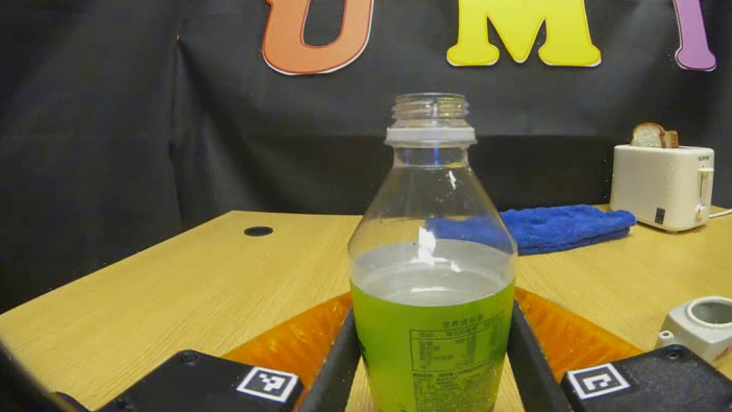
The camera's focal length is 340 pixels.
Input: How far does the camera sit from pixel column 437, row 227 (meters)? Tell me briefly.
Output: Approximately 0.101 metres.
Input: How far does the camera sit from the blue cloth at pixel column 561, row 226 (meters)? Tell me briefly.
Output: Approximately 0.429 metres.
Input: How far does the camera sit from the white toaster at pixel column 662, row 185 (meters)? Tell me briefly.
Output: Approximately 0.381 metres.
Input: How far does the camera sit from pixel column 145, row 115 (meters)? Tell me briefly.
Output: Approximately 0.610 metres.
